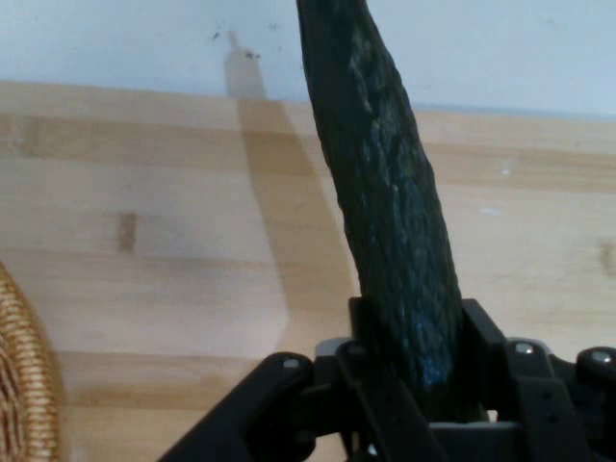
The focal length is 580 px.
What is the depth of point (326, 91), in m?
0.17
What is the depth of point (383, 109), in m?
0.16
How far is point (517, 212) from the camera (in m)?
0.31
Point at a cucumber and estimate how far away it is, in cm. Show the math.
Position in the image: (389, 192)
Endpoints: (344, 221), (438, 196)
Span in the image = √((438 − 344)² + (221 − 196)²) = 97 px
Actual span ≈ 2.8 cm
Depth = focal length × actual span / span in the image = 580 × 2.8 / 97 = 16.7 cm
